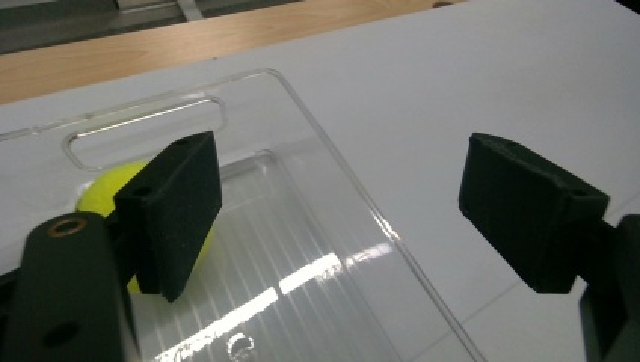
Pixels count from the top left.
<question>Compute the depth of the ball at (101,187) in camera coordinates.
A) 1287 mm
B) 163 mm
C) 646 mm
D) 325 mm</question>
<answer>B</answer>
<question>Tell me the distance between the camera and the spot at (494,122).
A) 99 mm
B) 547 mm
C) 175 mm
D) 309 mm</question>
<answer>D</answer>
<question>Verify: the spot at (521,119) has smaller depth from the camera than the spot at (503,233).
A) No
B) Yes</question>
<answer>A</answer>
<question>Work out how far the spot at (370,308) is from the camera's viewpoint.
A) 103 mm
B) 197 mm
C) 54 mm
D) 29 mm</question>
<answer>B</answer>
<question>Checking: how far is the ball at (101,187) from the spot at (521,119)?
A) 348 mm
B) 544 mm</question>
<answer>A</answer>
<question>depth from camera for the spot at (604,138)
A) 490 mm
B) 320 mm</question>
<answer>B</answer>
